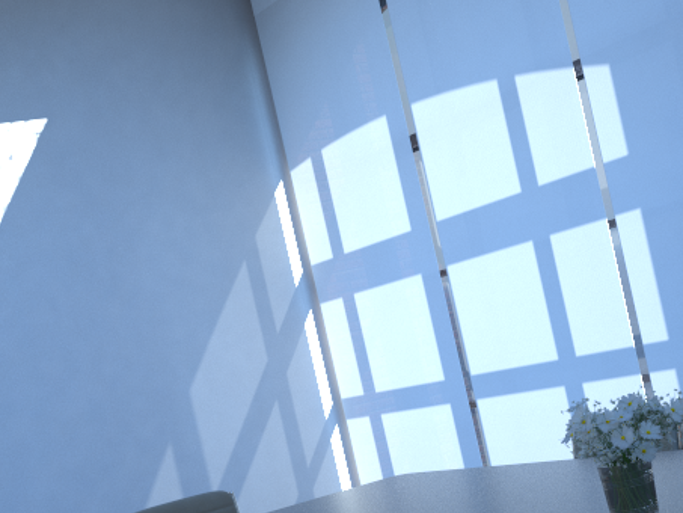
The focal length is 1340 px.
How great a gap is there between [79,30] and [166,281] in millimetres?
1574

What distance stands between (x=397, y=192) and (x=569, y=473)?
12.1 ft

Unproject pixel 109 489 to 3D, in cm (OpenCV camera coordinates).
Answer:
(-135, 135, 763)

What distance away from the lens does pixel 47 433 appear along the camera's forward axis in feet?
24.6

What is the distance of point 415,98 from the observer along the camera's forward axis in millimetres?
7567

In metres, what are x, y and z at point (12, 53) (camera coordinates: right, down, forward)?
(-1.91, -1.18, 7.83)

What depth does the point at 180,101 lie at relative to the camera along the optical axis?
27.6 ft

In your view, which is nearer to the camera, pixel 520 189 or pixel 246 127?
pixel 520 189

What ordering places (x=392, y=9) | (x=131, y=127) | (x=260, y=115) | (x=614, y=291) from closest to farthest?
1. (x=614, y=291)
2. (x=392, y=9)
3. (x=131, y=127)
4. (x=260, y=115)

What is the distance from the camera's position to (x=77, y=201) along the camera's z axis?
788 centimetres

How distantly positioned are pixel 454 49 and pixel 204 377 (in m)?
2.45

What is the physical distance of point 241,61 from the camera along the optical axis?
28.6ft

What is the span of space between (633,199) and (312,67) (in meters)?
2.57

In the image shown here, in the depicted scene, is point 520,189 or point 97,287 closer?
point 520,189

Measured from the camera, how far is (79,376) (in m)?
7.67

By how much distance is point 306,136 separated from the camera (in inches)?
332

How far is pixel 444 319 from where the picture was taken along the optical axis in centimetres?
762

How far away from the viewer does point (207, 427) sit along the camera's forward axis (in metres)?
8.07

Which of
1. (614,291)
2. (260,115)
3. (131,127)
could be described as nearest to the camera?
(614,291)

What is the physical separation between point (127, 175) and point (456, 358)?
226 cm

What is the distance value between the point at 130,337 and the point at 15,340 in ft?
2.38

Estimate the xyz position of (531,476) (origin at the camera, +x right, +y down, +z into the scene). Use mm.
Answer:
(624, 721, 4421)
